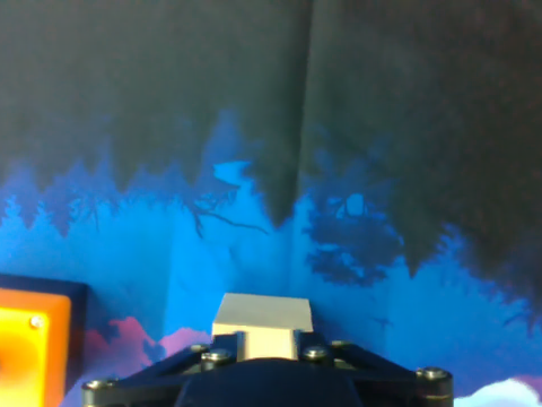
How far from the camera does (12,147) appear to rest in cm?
34.5

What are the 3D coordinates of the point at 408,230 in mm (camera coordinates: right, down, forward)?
(94, 18, 348)

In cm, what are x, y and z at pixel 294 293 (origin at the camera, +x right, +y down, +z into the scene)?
(1.6, 6.2, 35.4)

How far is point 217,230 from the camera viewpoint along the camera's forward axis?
350mm

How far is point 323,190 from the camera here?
0.345 m

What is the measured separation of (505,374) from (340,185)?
0.177m

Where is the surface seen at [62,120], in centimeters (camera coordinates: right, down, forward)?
(-13.9, -5.5, 34.2)

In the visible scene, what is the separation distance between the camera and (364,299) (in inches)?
13.94

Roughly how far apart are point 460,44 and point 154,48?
0.200 metres

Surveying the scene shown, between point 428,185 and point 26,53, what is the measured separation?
0.280 meters

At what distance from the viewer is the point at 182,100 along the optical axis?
1.114ft

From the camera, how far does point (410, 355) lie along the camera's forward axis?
35.9 centimetres

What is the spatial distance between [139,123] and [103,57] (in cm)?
4.9

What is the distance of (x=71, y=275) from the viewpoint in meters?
0.355

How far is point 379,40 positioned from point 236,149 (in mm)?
118

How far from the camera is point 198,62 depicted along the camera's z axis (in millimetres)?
337

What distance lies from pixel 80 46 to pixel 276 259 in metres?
0.191

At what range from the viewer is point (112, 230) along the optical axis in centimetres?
35.1
